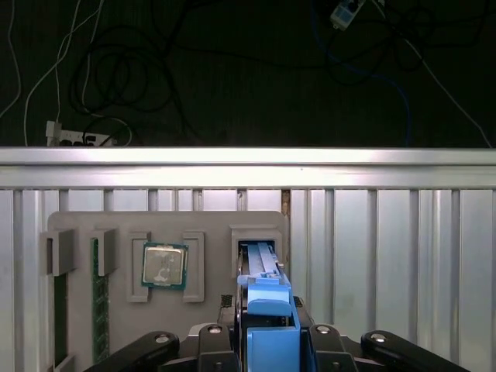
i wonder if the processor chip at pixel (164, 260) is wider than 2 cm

yes

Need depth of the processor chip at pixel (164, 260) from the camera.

253 mm

